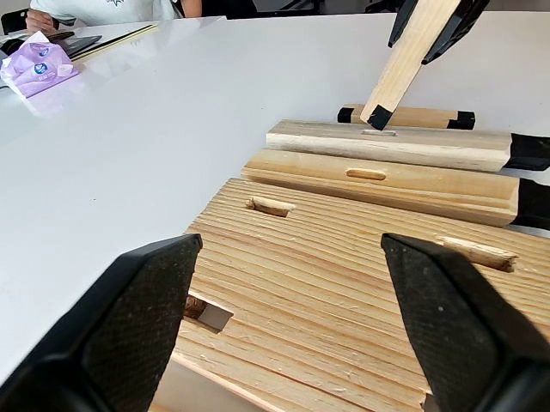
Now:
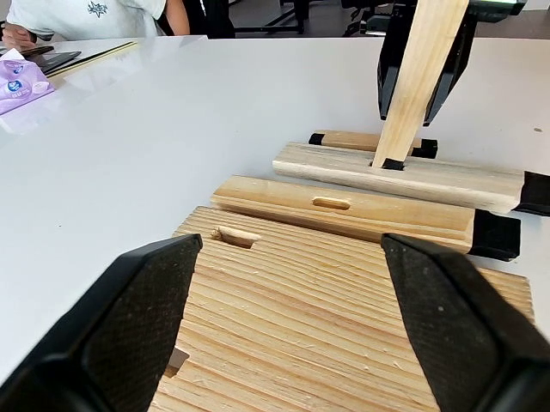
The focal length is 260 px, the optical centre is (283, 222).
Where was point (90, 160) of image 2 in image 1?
[119, 138]
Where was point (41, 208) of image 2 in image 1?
[75, 183]
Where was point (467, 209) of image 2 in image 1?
[510, 179]
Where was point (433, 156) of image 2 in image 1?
[471, 128]
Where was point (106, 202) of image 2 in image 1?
[137, 178]
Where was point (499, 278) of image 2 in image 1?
[547, 244]
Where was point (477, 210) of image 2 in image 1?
[521, 179]
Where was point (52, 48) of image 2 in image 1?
[73, 33]
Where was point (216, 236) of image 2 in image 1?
[250, 206]
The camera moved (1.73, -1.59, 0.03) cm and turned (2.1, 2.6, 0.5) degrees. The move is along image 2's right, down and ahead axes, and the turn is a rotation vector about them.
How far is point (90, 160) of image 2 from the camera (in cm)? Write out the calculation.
Same point in image 1: (119, 138)
Lens distortion: small
Without the rotation = (119, 138) rotated by (-2.1, -2.6, -0.5) degrees = (103, 148)
Parallax in x = 103 − 90 = 13 px
Pixels from centre = 103 − 283 = -180 px
Depth = (focal length × move right − pixels from centre × move ahead) ÷ parallax = (260 × 1.73 − (-180) × 0.03) ÷ 13 = (449.8 − (-5.4)) ÷ 13 = 455.2 ÷ 13 = 35.0 cm
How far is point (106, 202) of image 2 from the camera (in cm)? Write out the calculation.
Same point in image 1: (137, 178)
Lens distortion: small
Without the rotation = (137, 178) rotated by (-2.1, -2.6, -0.5) degrees = (122, 188)
Parallax in x = 122 − 106 = 16 px
Pixels from centre = 122 − 283 = -161 px
Depth = (focal length × move right − pixels from centre × move ahead) ÷ parallax = (260 × 1.73 − (-161) × 0.03) ÷ 16 = (449.8 − (-4.83)) ÷ 16 = 454.63 ÷ 16 = 28.4 cm
